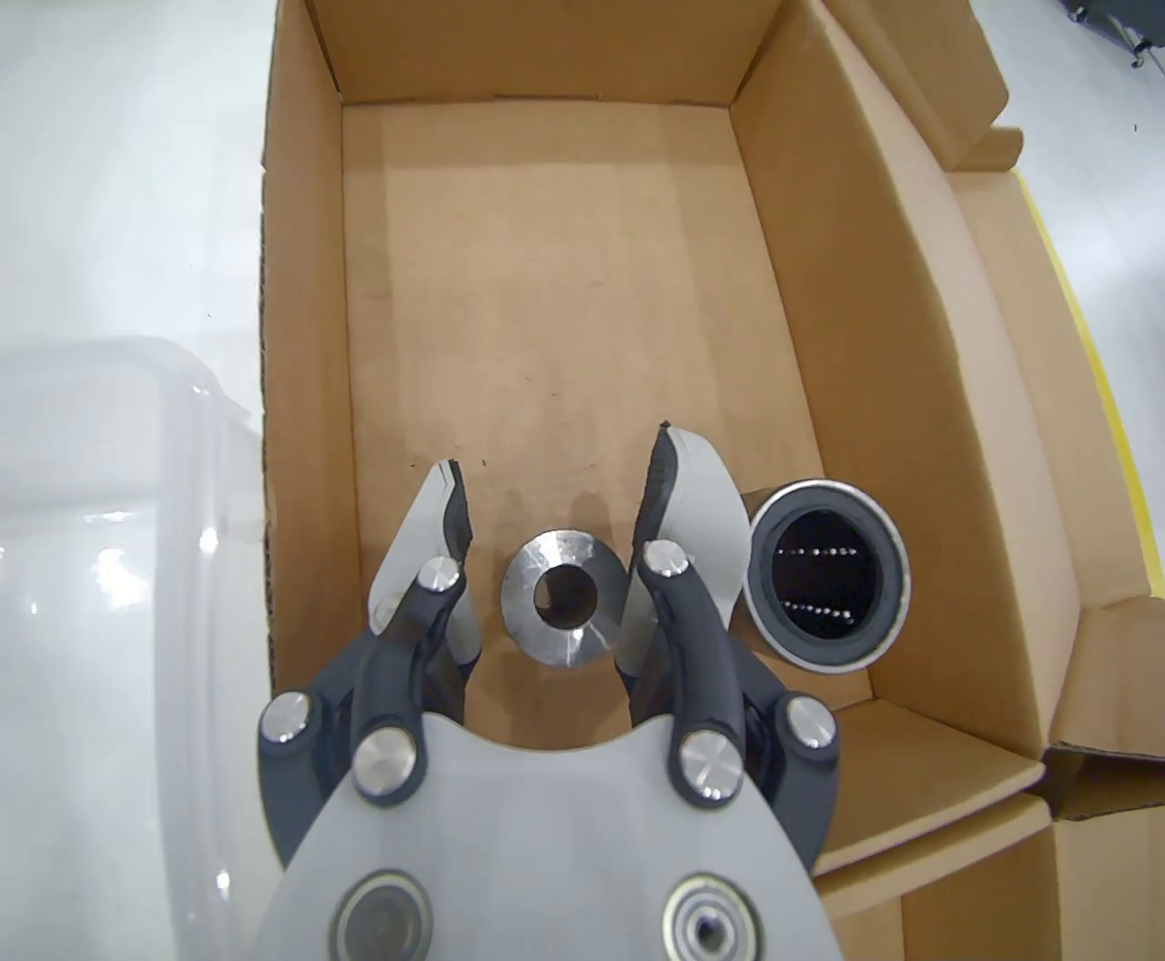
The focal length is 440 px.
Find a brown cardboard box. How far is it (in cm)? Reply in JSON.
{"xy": [503, 285], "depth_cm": 19.4}
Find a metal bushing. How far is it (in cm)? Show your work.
Position in the image: (826, 585)
Endpoints: (819, 673), (837, 481)
Span in the image = sqrt((837 - 819)^2 + (673 - 481)^2) = 193 px
Physical span: about 5.2 cm
Depth = focal length * physical span / span in the image = 440 * 5.2 / 193 = 11.9 cm
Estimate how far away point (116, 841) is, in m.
0.14
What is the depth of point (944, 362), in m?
0.14
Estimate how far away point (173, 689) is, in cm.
15.2
